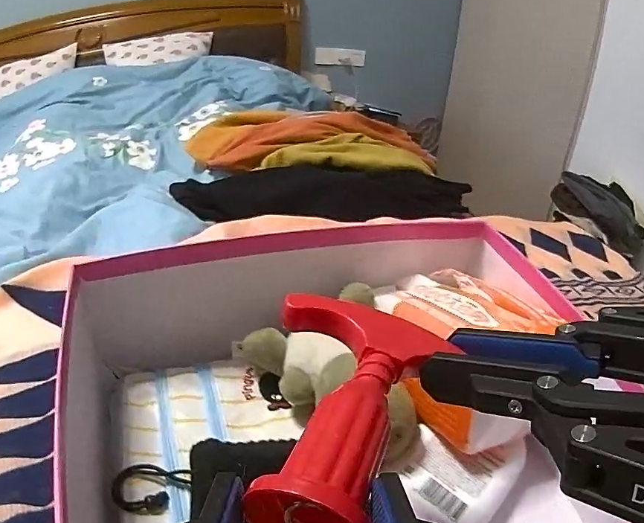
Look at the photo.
Estimate how far from the lens the spot at (585, 222) is. (Unit: m)
about 1.40 m
what is distance of the spot at (152, 351) to the camera
(Unit: m)
about 0.29 m
What's the distance to the spot at (444, 169) from the camera position, in m?
about 2.48 m
